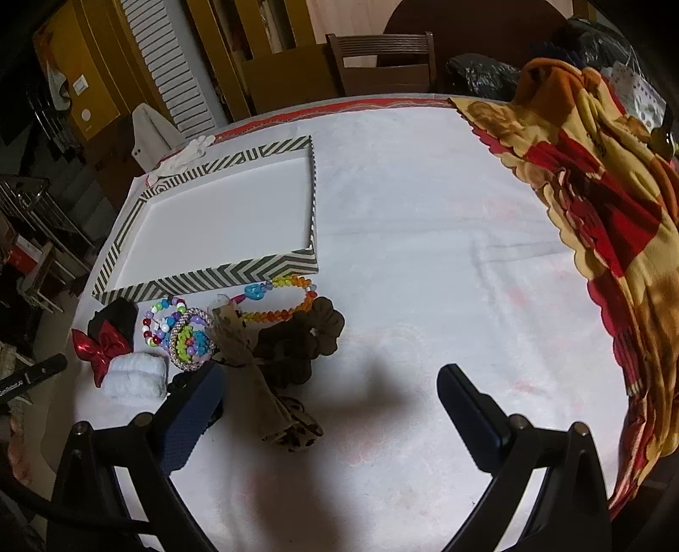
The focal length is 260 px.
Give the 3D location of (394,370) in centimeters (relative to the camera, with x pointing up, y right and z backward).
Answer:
(-6.1, 5.1, -18.7)

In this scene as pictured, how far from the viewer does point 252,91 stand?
77.1 cm

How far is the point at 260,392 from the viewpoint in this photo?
0.534 ft

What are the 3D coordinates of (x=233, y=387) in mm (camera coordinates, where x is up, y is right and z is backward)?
(-82, -80, -199)

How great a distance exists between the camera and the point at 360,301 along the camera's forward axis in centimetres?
22.3

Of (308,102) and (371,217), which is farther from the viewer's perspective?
(308,102)

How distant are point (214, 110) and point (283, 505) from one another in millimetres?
1323

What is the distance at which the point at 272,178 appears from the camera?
0.341 metres

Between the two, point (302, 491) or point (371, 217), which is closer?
point (302, 491)

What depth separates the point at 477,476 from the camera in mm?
131

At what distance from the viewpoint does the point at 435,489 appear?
134 mm

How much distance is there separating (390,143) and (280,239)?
24.3cm

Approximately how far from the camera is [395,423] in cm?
16.7

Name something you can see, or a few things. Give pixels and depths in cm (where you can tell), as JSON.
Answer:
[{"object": "white glove", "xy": [186, 156], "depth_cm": 46.5}, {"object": "striped box", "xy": [221, 274], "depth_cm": 23.1}, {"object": "red bow", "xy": [99, 346]}, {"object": "orange bead bracelet", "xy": [293, 304]}, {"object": "white fluffy scrunchie", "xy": [136, 375], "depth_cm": 18.0}]

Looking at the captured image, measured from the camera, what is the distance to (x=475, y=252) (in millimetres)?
228

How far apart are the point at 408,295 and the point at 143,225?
0.437 metres

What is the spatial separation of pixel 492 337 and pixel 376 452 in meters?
0.131

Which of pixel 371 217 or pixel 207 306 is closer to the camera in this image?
pixel 207 306
